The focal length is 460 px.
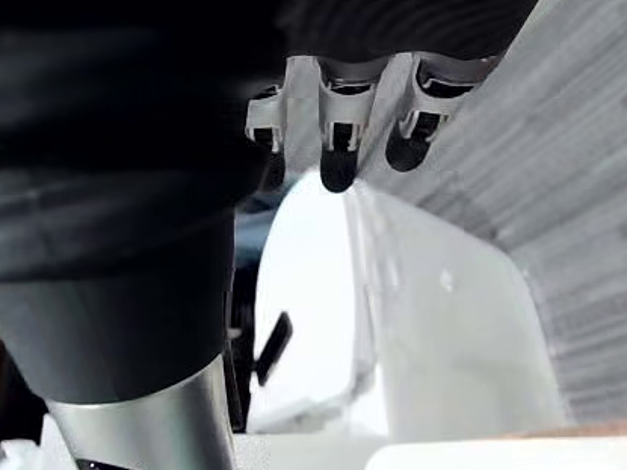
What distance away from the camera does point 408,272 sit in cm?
66.0

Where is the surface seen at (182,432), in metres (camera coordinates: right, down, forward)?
(-0.022, 0.033, 0.070)

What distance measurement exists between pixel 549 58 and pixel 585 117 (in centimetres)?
15.1

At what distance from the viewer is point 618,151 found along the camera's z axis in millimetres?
769

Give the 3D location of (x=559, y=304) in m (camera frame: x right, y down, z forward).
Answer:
(0.408, 0.120, 0.809)

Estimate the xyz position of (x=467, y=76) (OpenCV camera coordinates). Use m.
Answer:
(0.037, -0.039, 0.123)

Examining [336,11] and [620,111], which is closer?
[336,11]

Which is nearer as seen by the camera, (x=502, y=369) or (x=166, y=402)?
(x=166, y=402)

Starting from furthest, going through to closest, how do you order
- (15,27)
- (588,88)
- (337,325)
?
(588,88)
(337,325)
(15,27)

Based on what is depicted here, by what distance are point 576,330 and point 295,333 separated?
452mm

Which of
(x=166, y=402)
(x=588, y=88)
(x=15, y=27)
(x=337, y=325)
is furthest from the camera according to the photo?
(x=588, y=88)

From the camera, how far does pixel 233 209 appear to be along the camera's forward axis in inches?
2.45

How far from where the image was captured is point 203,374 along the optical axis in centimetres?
6.8

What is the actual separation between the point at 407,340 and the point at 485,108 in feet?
2.07

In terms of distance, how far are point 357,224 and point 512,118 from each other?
50.5 cm

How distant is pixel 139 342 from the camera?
57 millimetres

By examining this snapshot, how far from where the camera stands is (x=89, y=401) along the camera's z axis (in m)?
0.06

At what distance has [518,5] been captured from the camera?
0.08 meters

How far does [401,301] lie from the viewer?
24.50 inches

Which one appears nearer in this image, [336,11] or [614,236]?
[336,11]

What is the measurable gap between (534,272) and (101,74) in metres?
0.92

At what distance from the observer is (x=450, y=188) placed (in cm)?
107.9

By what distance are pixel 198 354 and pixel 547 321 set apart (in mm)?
870
